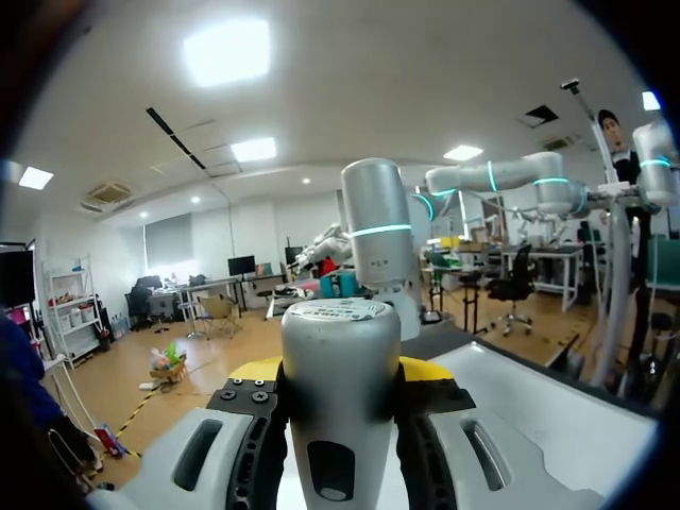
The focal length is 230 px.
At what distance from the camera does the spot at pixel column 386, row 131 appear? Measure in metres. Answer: The camera is 2.75m from the spot at pixel column 386, row 131.
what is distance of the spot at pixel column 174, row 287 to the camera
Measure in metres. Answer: It's about 3.95m away.
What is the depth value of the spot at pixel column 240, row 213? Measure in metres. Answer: It's roughly 4.53m from the lens.
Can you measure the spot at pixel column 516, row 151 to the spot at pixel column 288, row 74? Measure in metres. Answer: It's about 4.32m.
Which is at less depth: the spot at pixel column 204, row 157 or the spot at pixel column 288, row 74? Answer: The spot at pixel column 288, row 74 is nearer the lens.
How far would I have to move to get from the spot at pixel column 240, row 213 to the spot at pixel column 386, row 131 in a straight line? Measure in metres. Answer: I'd say 3.49m.
